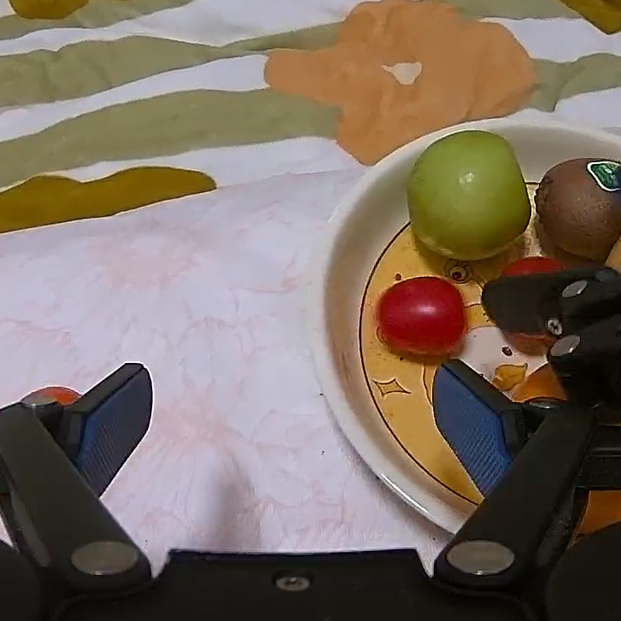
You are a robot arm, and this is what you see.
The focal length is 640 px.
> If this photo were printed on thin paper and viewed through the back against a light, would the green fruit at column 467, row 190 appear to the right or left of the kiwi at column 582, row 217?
right
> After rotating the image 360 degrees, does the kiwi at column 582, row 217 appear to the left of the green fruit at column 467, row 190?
no
